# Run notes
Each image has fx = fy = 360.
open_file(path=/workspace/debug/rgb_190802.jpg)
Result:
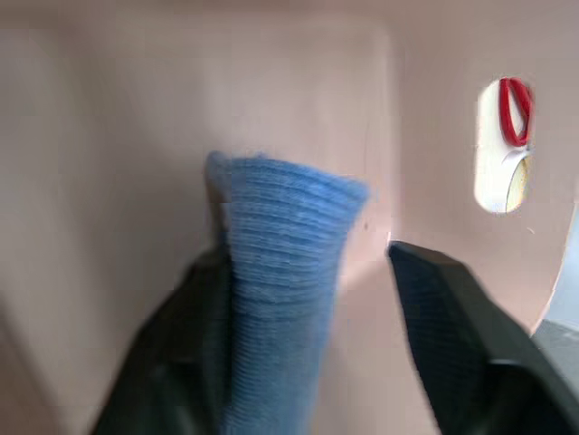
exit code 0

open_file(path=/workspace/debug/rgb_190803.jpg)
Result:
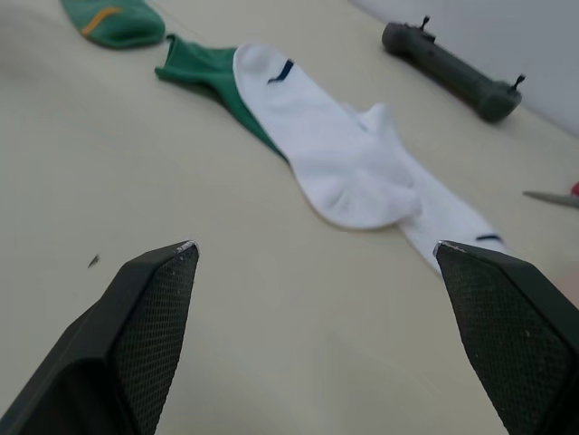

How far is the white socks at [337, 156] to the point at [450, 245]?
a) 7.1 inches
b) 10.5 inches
a
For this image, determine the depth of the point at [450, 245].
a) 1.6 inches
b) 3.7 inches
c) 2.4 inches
b
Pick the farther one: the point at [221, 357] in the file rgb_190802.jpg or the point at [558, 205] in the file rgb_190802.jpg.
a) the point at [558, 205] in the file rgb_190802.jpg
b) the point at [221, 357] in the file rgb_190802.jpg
a
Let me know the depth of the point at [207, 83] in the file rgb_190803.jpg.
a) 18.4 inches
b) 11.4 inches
b
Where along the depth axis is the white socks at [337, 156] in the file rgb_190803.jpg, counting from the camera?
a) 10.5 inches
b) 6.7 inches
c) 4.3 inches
a
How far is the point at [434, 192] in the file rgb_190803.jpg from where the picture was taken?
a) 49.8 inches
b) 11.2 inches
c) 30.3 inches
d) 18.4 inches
b
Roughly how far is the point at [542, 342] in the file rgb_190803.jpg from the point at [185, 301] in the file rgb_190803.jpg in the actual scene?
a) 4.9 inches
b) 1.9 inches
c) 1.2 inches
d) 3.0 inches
d
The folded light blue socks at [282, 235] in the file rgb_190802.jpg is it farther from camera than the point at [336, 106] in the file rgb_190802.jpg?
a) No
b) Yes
a
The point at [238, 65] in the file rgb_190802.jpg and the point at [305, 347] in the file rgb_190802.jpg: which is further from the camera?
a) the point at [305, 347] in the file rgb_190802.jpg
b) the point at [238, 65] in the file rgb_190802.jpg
b
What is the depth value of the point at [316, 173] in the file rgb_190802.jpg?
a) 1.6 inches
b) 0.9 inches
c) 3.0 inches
c
